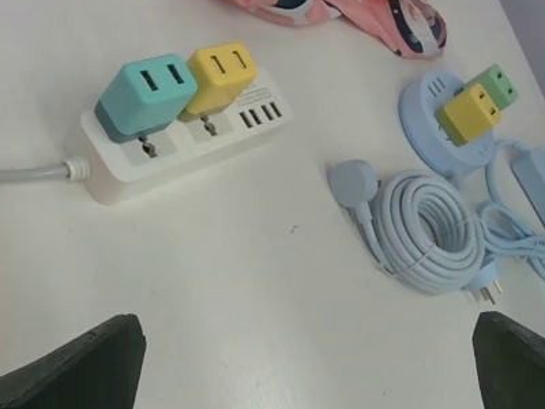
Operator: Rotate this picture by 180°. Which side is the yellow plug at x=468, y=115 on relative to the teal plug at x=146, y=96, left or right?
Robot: Left
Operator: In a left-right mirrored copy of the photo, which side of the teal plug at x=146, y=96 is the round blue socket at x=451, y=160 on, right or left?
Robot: Left
